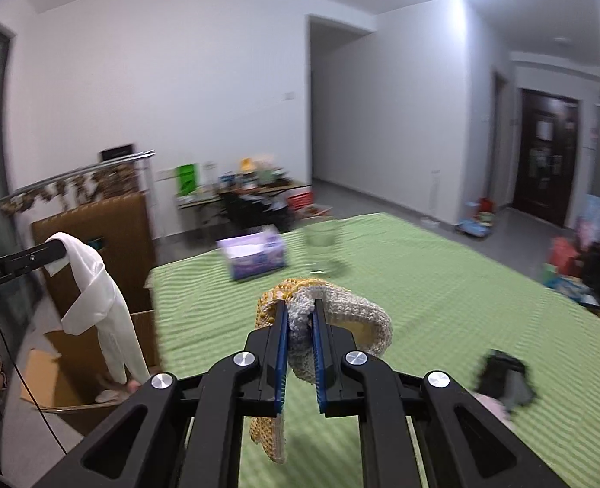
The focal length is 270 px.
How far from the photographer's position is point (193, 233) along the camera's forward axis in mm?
2566

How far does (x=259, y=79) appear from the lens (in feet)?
7.727

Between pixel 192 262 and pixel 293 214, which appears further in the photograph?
pixel 293 214

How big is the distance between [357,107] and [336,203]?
1.437 metres

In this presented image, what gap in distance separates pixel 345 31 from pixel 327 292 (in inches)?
167.46

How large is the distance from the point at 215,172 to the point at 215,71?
3.404 feet

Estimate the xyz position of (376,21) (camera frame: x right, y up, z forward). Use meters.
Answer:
(1.035, 2.999, 2.557)

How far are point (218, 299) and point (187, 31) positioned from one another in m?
2.644

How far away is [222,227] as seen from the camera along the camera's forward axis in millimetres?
2511

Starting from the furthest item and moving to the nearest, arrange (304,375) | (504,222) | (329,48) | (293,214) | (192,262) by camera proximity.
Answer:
1. (329,48)
2. (504,222)
3. (293,214)
4. (192,262)
5. (304,375)

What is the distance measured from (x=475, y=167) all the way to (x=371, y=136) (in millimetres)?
1450

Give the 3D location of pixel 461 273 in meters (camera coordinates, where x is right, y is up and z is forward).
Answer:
(0.397, -0.075, 0.566)

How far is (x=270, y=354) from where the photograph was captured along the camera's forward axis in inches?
3.31

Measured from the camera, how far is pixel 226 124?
2.383 m

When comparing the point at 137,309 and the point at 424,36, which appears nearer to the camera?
the point at 137,309

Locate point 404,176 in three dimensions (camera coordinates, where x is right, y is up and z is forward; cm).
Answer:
(130.0, 83.3, 306.6)

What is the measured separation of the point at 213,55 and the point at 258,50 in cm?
48.3

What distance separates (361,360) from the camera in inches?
2.99

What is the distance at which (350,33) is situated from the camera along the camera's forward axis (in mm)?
2971

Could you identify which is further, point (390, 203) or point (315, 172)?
point (315, 172)

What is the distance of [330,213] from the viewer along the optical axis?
3185mm

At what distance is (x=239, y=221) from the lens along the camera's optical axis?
179.0 cm

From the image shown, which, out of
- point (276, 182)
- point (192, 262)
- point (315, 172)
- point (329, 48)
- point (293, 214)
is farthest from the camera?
point (315, 172)
